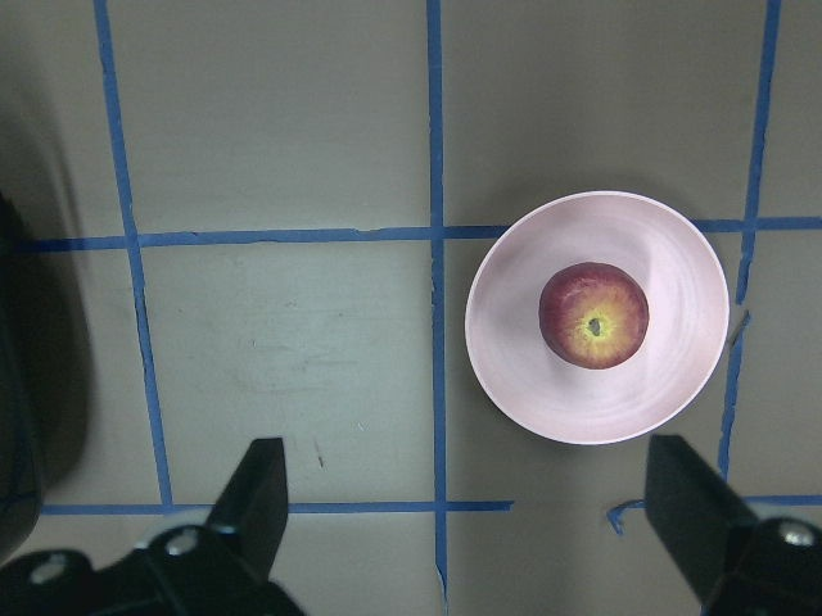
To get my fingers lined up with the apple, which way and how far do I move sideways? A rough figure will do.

right: 4 in

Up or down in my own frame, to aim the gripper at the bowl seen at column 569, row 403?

down

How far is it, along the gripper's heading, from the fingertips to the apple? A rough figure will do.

10 in

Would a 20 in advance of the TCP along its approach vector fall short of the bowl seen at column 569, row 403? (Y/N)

N

